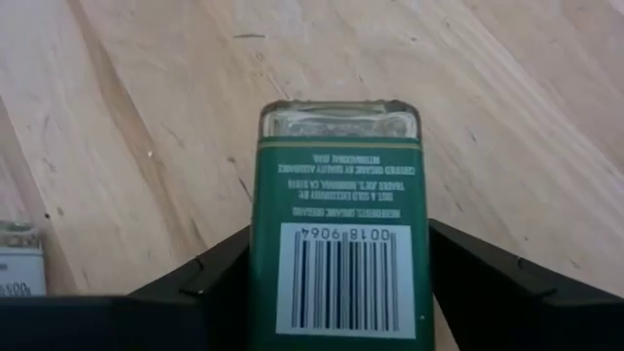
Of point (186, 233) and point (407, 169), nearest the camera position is point (407, 169).
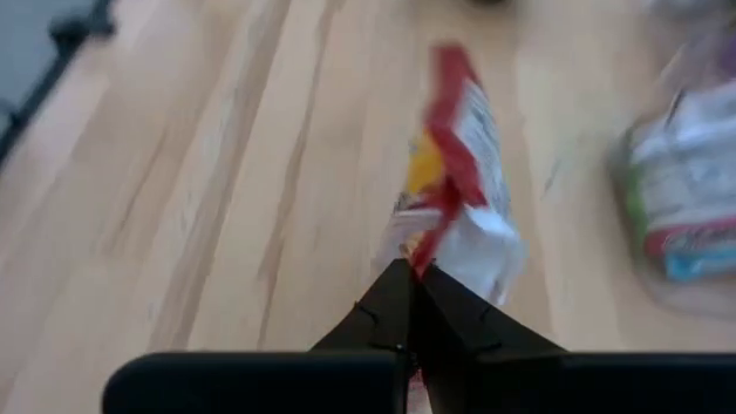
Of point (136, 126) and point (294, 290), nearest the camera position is point (294, 290).
